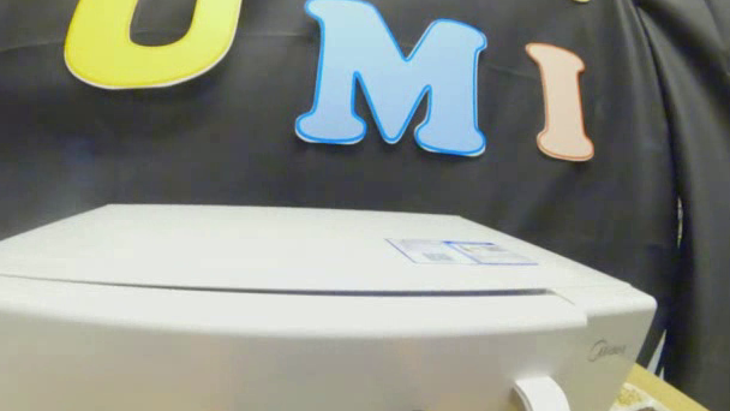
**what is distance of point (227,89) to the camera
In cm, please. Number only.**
58.5

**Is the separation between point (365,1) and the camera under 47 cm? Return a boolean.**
False

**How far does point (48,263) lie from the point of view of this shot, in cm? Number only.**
14.8

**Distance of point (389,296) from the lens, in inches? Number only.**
6.2

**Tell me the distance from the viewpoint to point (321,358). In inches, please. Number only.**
5.0

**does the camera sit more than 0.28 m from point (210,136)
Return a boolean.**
True

